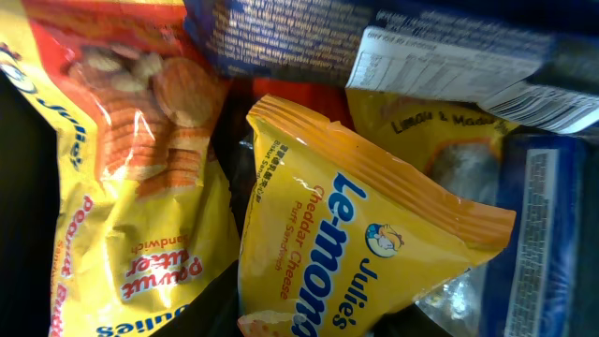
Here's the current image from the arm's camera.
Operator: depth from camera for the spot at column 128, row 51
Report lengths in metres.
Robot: 0.073 metres
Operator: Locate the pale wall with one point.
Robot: no pale wall in this image
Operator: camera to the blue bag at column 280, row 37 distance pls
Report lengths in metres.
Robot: 0.073 metres
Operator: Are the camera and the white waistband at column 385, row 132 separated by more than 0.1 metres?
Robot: not in the image
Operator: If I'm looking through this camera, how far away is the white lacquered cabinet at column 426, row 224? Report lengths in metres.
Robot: no white lacquered cabinet in view
